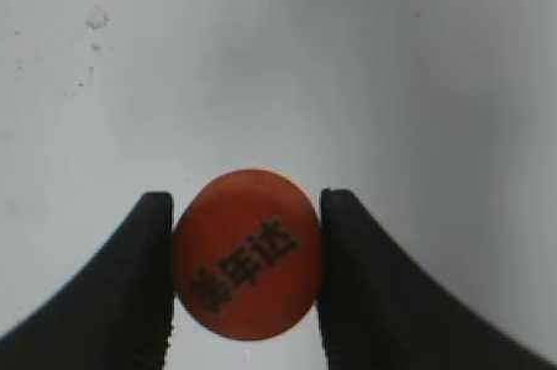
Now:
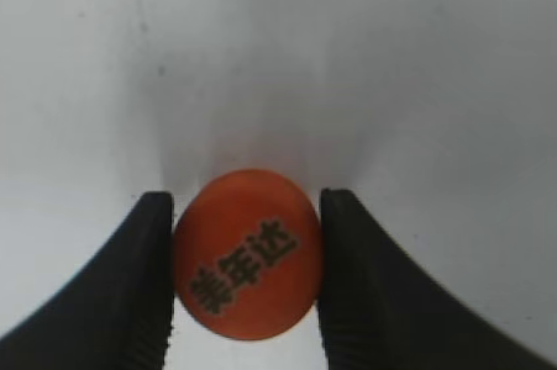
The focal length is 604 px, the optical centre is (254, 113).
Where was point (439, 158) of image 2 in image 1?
[377, 163]
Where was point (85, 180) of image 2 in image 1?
[160, 170]
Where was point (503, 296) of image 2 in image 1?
[418, 255]
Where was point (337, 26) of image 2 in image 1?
[318, 81]
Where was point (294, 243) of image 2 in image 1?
moved
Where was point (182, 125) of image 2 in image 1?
[222, 137]
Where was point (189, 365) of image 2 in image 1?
hidden
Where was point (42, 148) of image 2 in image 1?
[135, 148]
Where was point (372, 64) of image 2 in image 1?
[338, 104]
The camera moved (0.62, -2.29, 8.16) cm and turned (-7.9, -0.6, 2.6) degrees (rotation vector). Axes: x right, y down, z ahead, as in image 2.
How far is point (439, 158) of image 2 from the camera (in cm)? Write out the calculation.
In image 1: (377, 163)
Lens distortion: small
With the camera's turn undone = (377, 163) rotated by (7.9, 0.6, -2.6) degrees = (384, 74)
Disparity in y = 74 - 158 = -84 px
Pixels from centre = 74 - 113 = -39 px
Depth = (focal length · move down - pixels from centre · move ahead) / disparity = (604 · (-2.29) - (-39) · 8.16) / (-84) = (-1383.16 - (-318.24)) / (-84) = -1064.92 / (-84) = 12.7 cm
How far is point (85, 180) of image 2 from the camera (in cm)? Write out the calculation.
In image 1: (160, 170)
Lens distortion: small
With the camera's turn undone = (160, 170) rotated by (7.9, 0.6, -2.6) degrees = (168, 91)
Disparity in y = 91 - 180 = -89 px
Pixels from centre = 91 - 113 = -22 px
Depth = (focal length · move down - pixels from centre · move ahead) / disparity = (604 · (-2.29) - (-22) · 8.16) / (-89) = (-1383.16 - (-179.52)) / (-89) = -1203.64 / (-89) = 13.5 cm
